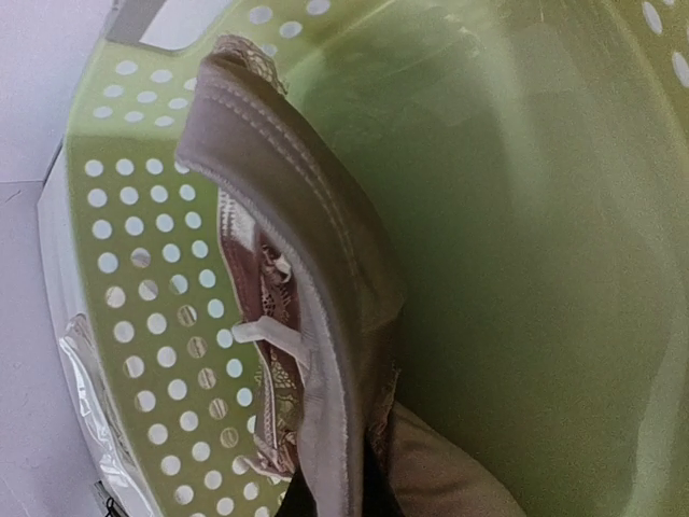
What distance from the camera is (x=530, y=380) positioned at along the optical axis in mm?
103

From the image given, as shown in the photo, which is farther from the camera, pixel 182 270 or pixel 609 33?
pixel 182 270

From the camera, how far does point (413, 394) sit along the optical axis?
0.131 m

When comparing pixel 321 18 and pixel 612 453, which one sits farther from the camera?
pixel 321 18

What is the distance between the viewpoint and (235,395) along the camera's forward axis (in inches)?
6.31

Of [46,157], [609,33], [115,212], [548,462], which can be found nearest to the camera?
[609,33]

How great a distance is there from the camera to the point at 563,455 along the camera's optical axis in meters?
0.096

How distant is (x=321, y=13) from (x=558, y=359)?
142mm

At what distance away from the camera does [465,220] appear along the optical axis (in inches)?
4.43

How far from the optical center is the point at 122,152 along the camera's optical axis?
14.6 cm

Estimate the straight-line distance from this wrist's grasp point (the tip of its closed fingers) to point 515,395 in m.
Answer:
0.060

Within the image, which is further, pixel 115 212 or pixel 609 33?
pixel 115 212

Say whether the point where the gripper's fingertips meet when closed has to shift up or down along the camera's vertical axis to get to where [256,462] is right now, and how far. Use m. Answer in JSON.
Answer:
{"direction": "down", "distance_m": 0.045}

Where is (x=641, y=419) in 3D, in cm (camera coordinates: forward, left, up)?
(8.2, -9.6, -5.0)

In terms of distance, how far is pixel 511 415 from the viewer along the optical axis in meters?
0.108

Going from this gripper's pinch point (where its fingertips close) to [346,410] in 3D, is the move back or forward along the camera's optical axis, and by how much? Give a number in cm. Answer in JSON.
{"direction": "back", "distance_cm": 2.0}

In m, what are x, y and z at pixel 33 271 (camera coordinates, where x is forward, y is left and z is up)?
(0.645, 0.689, -0.028)

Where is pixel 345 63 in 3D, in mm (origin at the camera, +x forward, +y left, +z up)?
(131, -3, 77)

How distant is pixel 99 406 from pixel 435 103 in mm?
392

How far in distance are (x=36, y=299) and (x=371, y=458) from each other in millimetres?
893

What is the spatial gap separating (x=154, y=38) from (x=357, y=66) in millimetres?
76

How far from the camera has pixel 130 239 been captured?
0.475 ft

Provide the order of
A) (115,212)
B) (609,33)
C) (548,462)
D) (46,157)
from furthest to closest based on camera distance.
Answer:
(46,157), (115,212), (548,462), (609,33)

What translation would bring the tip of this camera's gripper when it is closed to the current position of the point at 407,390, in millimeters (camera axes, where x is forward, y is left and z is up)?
(38, -26, 2)

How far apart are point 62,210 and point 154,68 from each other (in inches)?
19.25

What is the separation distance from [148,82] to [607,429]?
0.679ft

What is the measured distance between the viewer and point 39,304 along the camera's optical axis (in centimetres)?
64.6
